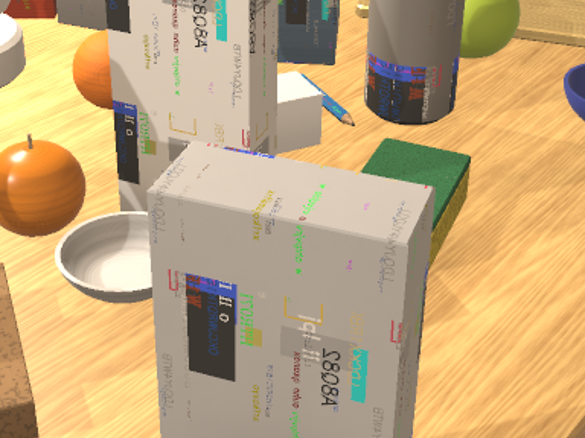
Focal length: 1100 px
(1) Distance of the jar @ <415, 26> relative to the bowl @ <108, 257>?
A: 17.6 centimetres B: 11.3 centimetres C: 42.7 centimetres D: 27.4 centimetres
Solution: D
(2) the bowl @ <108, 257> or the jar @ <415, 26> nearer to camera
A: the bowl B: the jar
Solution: A
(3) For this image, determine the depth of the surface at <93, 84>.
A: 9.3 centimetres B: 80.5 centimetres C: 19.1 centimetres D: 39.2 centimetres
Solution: B
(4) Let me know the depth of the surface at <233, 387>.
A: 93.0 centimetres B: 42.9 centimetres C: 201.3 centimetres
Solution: B
